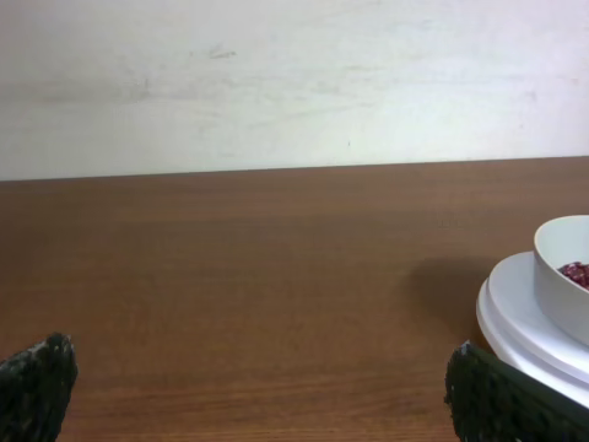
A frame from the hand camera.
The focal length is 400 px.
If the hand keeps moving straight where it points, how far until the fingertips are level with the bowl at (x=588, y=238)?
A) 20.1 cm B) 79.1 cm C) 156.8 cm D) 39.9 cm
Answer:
A
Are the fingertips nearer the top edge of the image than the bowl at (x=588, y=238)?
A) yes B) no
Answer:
B
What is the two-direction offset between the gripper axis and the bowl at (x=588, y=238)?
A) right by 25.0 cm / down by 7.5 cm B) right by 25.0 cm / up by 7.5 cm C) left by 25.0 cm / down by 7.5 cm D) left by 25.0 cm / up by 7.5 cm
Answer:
A
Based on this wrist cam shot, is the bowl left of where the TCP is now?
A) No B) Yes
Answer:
A
